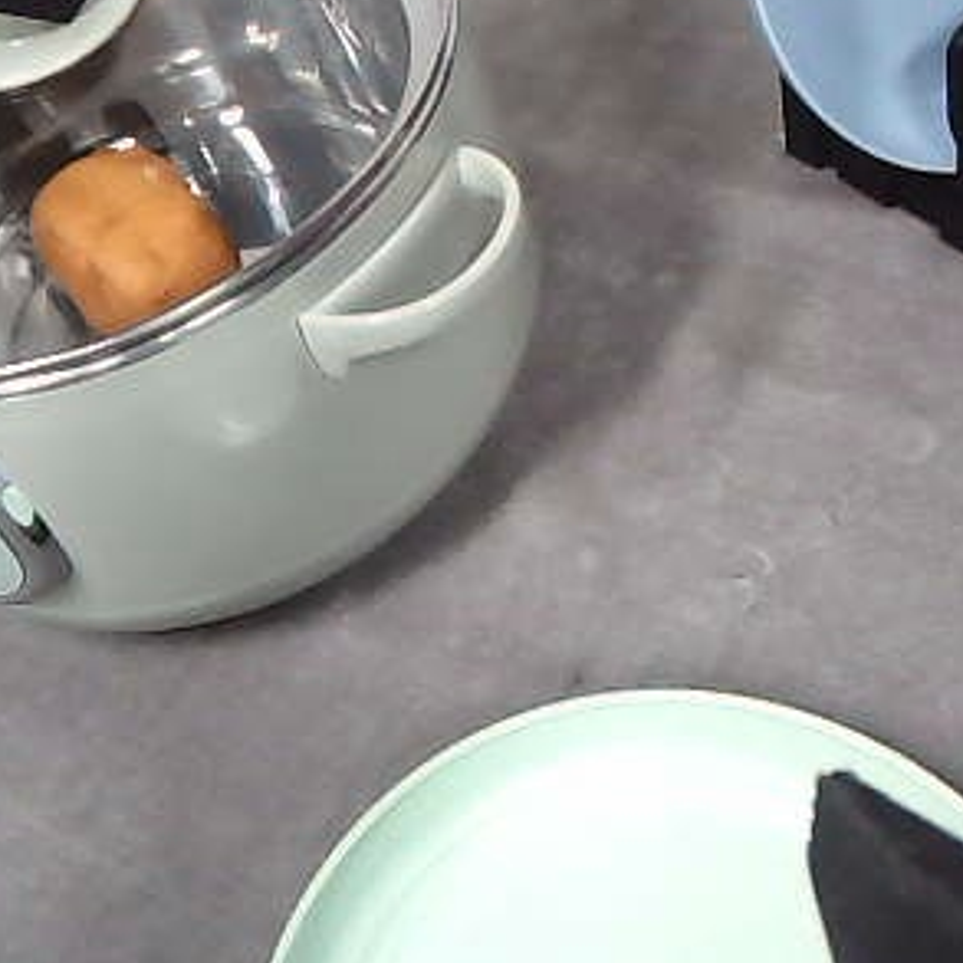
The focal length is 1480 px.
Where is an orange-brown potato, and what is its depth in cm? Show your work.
Pixel: (123, 228)
Opposite edges: (58, 279), (192, 190)
Size in pixels = sqrt((192 - 58)^2 + (279 - 190)^2) = 161 px
Physical size ≈ 5.4 cm
Depth = focal length * physical size / size in pixels = 1480 * 5.4 / 161 = 49.6 cm
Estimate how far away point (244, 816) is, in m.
0.443
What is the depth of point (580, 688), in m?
0.436
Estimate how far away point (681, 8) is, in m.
0.612
